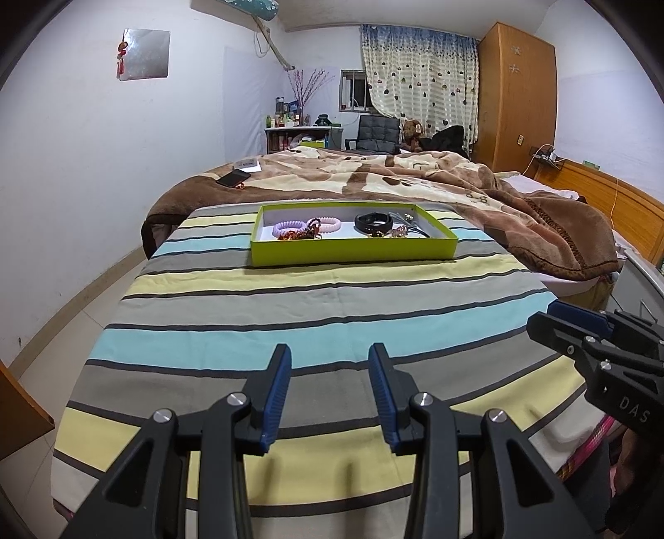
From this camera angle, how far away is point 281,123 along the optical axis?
2338 millimetres

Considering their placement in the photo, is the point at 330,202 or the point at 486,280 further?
the point at 330,202

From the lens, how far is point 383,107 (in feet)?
7.079

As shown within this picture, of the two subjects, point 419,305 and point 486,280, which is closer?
point 419,305

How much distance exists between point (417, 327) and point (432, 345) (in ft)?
0.084

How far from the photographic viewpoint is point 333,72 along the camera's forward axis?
7.002 feet

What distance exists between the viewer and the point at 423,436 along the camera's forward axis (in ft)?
0.200

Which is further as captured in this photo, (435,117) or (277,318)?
(435,117)

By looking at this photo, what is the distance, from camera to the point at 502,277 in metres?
0.303

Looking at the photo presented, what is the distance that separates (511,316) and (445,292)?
0.287ft

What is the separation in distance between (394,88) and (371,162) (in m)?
1.671

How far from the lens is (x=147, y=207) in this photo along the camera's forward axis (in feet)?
4.162

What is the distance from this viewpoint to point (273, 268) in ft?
0.987

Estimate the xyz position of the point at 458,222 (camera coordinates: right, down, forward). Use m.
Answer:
(0.266, -0.128, 0.465)

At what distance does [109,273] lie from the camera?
108.1 centimetres

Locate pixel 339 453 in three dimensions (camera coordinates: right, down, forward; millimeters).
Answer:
(6, 101, 129)

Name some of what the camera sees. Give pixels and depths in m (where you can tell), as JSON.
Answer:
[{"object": "black wristband", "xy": [373, 223]}, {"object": "lime-green shallow box", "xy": [352, 251], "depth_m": 0.309}, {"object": "striped cloth", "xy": [291, 324], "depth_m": 0.227}, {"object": "wardrobe", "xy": [514, 95]}, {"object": "brown blanket", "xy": [477, 191], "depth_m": 1.024}, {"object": "phone", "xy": [235, 178], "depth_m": 0.893}]

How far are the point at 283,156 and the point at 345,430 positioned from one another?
4.564 ft
